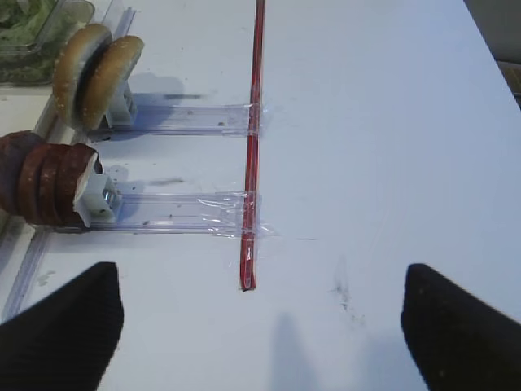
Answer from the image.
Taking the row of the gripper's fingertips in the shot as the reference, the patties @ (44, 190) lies above it.
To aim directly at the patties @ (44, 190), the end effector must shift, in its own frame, down.
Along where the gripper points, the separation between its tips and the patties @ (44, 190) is 6.4 inches.
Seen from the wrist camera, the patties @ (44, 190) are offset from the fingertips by 6.0 inches to the left.
